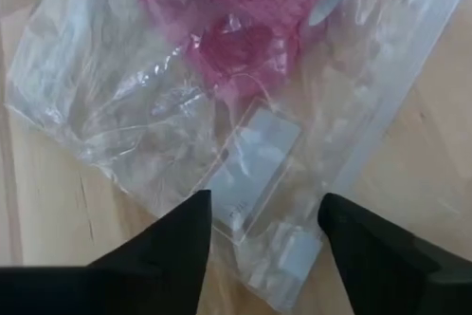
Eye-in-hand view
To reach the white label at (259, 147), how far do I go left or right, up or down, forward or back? 0.5cm to the left, 1.7cm up and 1.2cm forward
